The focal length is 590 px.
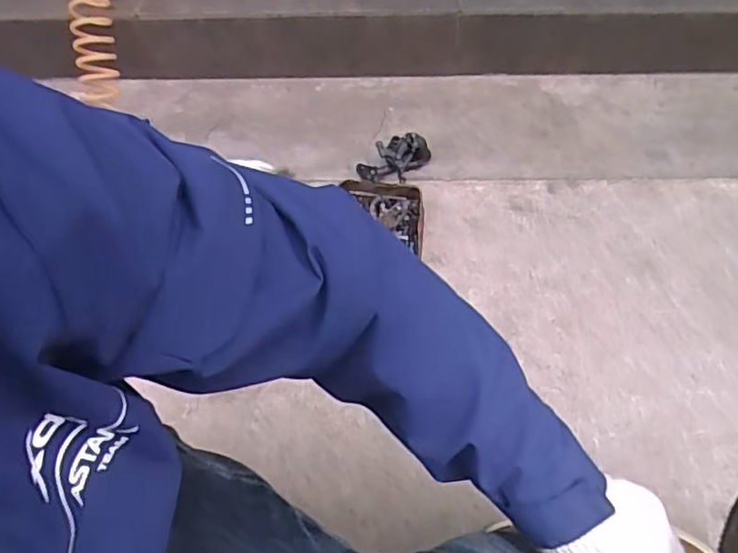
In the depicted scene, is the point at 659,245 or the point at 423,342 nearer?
the point at 423,342

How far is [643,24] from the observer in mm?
1049

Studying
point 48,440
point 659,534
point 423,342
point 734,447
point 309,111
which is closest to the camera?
point 48,440

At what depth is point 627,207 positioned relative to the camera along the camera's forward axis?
100.1cm

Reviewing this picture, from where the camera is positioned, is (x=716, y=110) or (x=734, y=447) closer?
(x=734, y=447)

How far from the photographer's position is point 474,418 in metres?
0.400

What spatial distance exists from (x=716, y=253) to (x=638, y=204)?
145 mm

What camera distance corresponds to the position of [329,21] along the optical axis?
1094 mm

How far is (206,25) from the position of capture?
112.9 centimetres

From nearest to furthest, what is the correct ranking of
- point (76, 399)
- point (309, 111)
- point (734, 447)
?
point (76, 399), point (734, 447), point (309, 111)

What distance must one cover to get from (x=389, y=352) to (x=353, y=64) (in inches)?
36.67

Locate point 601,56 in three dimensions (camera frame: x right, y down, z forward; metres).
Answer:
(0.443, -0.419, 1.090)

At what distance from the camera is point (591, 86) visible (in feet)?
3.629

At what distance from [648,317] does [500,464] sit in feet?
1.978

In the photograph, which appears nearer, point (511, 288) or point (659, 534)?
point (659, 534)

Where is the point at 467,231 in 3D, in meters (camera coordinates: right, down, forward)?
(0.167, -0.077, 0.998)

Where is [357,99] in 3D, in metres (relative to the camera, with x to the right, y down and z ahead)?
(-0.024, -0.364, 1.197)

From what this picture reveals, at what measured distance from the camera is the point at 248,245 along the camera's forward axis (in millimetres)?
308

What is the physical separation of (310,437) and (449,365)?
1.781 ft

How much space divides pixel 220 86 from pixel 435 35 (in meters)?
0.466

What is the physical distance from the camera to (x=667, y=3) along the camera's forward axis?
102.6 cm

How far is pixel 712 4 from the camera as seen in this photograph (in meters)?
1.034

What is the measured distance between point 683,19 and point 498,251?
56.2 centimetres
